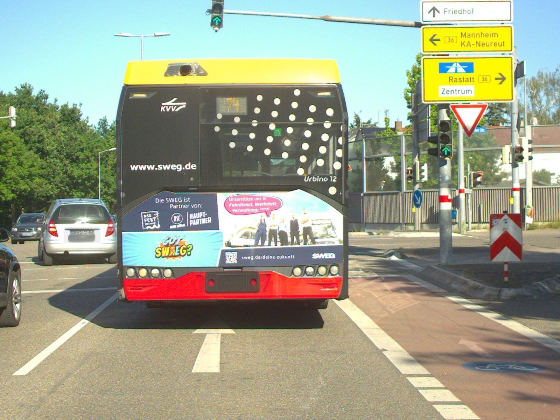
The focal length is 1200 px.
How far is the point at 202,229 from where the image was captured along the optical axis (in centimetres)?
1279

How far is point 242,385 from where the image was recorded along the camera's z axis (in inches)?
386

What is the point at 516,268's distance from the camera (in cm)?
1899

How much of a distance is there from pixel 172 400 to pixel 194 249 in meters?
3.73

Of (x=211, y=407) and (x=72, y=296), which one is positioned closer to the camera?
(x=211, y=407)

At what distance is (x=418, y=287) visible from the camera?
2018 centimetres

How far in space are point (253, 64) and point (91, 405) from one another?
508cm

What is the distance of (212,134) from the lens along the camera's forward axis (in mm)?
12728

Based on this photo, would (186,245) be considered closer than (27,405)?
No

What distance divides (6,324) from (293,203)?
3.80m

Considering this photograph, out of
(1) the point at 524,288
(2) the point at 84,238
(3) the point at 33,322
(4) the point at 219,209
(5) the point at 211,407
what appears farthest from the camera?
(2) the point at 84,238

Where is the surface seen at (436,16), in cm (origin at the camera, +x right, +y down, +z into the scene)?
(340, -418, 2605)

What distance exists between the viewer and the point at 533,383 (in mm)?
10183

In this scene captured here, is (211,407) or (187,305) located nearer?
(211,407)

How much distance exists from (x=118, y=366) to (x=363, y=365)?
7.29 feet

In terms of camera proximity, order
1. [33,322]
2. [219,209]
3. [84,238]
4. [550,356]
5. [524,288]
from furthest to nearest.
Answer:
[84,238] > [524,288] > [33,322] > [219,209] > [550,356]

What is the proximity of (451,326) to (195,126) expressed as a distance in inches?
157

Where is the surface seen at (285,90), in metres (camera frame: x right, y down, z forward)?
(0.06, -1.26, 12.73)

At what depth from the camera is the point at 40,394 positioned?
9269 mm

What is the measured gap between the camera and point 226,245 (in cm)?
1273

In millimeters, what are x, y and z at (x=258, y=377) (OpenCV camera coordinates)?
(-182, 1409, 10151)

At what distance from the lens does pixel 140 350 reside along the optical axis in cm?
1193

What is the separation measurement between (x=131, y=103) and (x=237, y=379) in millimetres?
3929
